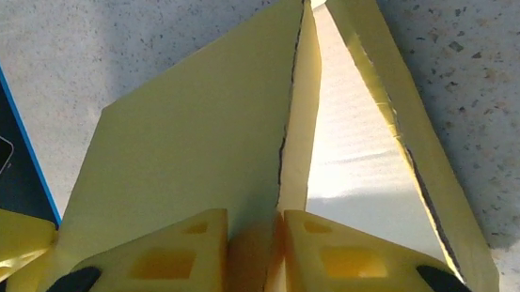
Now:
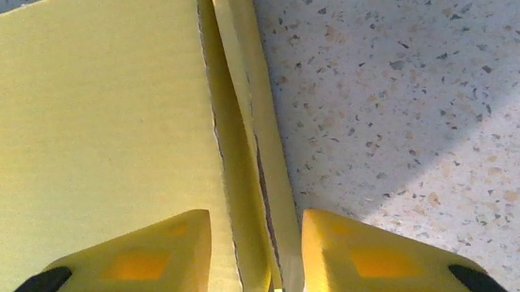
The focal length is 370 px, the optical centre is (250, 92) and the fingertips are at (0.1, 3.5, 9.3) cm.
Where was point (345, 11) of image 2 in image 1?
[503, 52]
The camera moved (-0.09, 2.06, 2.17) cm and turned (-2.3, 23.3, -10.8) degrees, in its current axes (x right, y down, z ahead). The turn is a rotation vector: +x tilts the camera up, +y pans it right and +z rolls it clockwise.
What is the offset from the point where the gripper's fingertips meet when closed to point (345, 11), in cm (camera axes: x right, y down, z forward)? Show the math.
Same point in image 1: (503, 52)
Lens distortion: small
Corrected for the turn = (503, 52) rotated by (2.3, -23.3, 10.8) degrees = (327, 72)
Disparity in y = 72 - 11 = 61 px
Pixels from centre = 72 - 92 = -20 px
Depth = (focal length * move down - pixels from centre * move ahead) / disparity = (370 * 2.06 - (-20) * 2.17) / 61 = (762.2 - (-43.4)) / 61 = 805.6 / 61 = 13.2 cm
Right of the camera = (x - centre x) * depth / focal length = (345 - 250) * 13.2 / 370 = 3.4 cm
Down from the camera = (y - centre y) * depth / focal length = (11 - 92) * 13.2 / 370 = -2.9 cm
From the fingertips = (right, down, depth) - fingertips = (3.4, -2.9, 13.2) - (0.1, 3.5, 9.3) = (3.3, -6.4, 3.9) cm
Is that point where the fingertips would close? no
